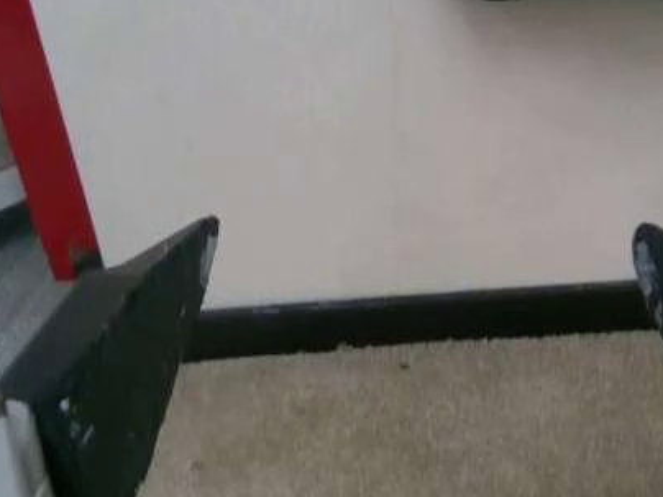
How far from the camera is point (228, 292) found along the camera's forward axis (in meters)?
0.636

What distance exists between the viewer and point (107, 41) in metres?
0.534

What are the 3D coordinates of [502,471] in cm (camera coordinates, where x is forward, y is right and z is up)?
(50.8, 16.9, -16.3)

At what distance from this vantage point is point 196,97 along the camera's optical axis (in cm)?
54.6

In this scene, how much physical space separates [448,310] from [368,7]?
0.898 feet

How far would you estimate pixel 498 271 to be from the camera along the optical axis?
592 millimetres

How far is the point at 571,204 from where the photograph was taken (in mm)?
550

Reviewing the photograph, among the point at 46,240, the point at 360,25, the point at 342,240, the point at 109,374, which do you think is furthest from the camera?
the point at 46,240

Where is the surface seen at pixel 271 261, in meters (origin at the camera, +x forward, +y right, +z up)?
(0.614, -0.066, -0.011)

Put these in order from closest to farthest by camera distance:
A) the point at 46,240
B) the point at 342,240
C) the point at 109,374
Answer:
the point at 109,374
the point at 342,240
the point at 46,240

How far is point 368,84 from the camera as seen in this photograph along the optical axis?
52.3cm

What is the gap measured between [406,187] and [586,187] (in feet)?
0.629

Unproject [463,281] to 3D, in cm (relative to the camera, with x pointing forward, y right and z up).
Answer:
(60.1, 15.3, -2.8)

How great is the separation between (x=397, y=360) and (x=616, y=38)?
0.344 meters

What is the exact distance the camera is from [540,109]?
0.514 m

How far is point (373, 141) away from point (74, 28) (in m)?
0.300

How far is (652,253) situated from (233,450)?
51.1 centimetres

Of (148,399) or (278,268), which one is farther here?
(278,268)

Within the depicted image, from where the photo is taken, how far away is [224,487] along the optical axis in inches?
21.10

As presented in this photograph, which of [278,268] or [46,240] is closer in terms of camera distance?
[278,268]

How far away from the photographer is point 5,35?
674 millimetres

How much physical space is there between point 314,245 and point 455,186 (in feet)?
0.537
